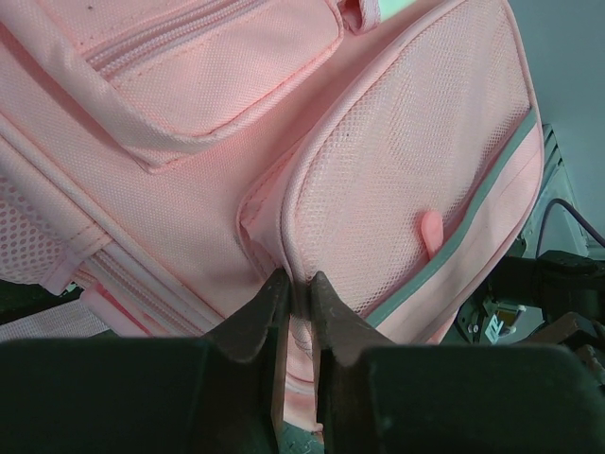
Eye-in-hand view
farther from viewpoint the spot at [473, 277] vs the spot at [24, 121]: the spot at [473, 277]
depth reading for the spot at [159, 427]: 3 centimetres
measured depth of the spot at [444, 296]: 21 centimetres
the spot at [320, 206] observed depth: 13 centimetres
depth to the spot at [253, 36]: 13 centimetres
